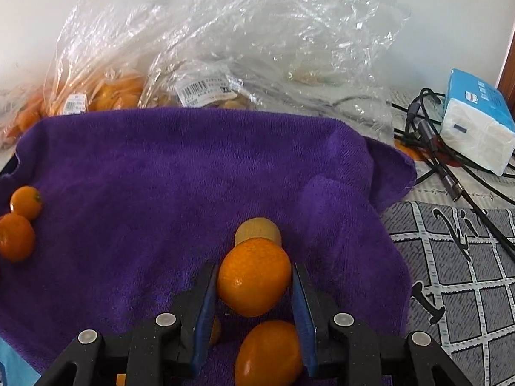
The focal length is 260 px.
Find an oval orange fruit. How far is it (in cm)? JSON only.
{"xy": [255, 273], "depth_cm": 10.3}
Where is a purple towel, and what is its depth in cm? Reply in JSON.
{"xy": [146, 195], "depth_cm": 18.4}
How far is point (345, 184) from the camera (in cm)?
14.3
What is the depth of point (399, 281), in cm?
12.3
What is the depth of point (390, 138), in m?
0.20
